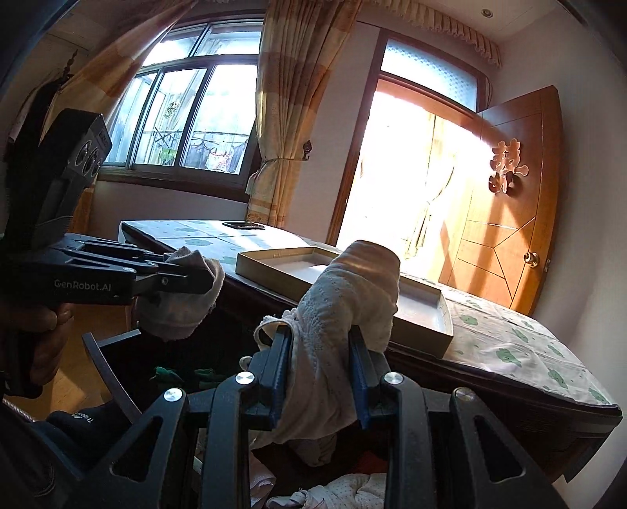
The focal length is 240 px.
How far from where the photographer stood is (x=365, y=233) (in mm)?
2666

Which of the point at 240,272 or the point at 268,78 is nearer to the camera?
the point at 240,272

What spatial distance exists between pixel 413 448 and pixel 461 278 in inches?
50.74

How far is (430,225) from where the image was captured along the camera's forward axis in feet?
8.511

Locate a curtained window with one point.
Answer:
[176, 118]

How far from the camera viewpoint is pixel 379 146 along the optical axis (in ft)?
7.871

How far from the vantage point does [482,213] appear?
996 mm

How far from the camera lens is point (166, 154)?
125.5 centimetres

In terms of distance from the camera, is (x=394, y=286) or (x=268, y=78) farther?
(x=268, y=78)

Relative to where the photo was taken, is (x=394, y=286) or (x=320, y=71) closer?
(x=394, y=286)

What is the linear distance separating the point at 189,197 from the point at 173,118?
0.667 m

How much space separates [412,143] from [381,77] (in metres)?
1.515

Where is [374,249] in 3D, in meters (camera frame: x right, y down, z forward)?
(0.030, -0.011, 0.124)

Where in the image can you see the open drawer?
[118, 376]

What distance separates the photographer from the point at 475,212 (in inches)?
41.22

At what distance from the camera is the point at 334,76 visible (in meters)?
1.044

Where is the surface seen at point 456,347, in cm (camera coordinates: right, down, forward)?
(17.0, 9.4, 24.8)

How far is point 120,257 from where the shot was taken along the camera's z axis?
133mm

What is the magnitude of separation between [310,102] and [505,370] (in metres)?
1.339
